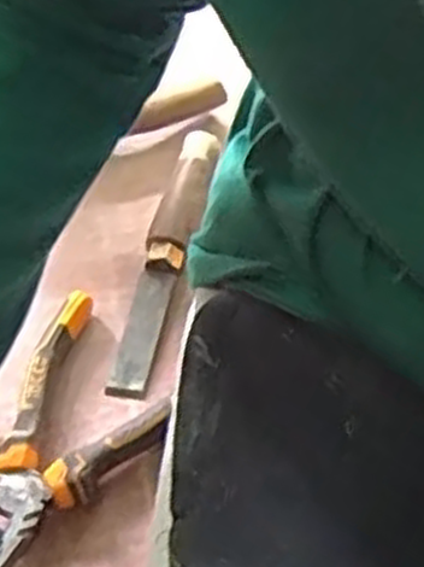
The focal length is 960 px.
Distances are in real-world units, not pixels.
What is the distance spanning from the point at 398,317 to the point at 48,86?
0.550ft

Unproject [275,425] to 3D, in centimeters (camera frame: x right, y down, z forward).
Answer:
(2.3, 5.2, 35.1)

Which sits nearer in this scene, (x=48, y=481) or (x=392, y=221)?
(x=392, y=221)

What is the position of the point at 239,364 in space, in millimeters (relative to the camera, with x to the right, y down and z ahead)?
(11, 32, 373)

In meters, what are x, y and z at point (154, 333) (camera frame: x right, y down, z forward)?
(-0.035, 0.031, 0.595)

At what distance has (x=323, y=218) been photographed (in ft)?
1.20

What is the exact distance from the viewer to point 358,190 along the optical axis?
301 mm

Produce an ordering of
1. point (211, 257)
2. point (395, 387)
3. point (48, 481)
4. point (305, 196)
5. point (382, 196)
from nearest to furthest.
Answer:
point (382, 196), point (395, 387), point (305, 196), point (211, 257), point (48, 481)

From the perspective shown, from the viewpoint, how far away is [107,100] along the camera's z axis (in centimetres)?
40.7

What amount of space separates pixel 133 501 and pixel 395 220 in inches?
11.19

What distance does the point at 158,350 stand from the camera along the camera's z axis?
58.7 centimetres

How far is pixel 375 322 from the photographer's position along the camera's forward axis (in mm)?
347

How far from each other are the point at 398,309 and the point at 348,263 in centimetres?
2.8

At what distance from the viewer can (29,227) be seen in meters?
0.39

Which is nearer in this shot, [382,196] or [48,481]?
[382,196]

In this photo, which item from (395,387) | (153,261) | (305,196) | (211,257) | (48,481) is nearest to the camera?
(395,387)

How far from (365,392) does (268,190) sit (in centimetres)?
10.2

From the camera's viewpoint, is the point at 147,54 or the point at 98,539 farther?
the point at 98,539

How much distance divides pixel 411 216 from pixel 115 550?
0.948ft

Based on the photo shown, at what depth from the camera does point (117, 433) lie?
1.741 ft

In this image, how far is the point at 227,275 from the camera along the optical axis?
1.336 ft

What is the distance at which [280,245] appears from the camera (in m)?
0.39
